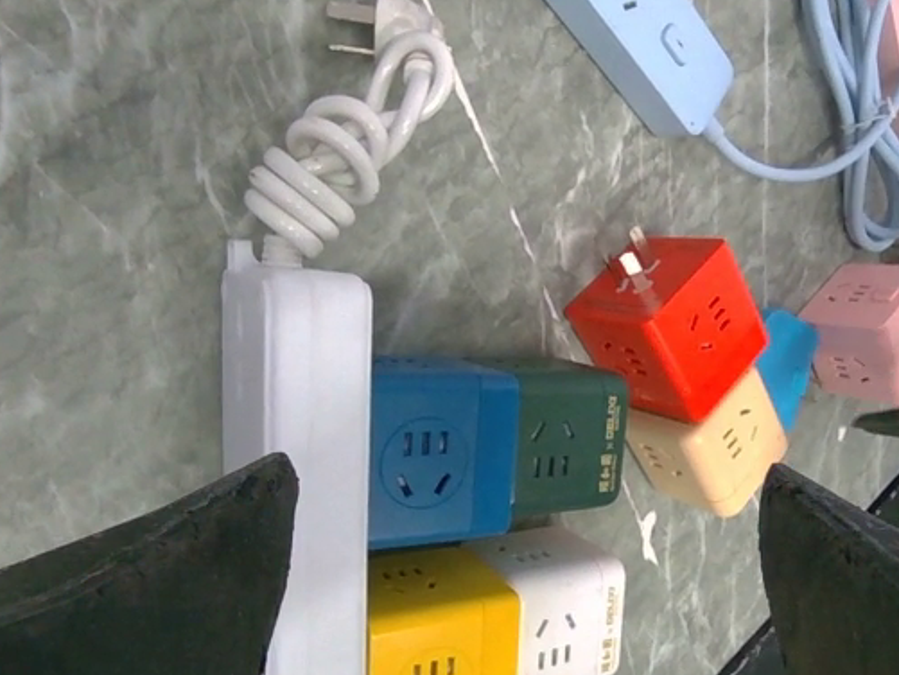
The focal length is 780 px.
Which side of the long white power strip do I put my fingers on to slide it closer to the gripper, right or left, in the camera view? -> Left
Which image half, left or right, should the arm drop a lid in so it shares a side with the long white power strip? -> Left
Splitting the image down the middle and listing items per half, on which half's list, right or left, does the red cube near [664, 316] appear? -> Right
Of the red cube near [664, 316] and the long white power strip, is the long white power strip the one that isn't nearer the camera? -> No
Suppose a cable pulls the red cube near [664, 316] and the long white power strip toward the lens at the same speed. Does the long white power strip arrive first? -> Yes
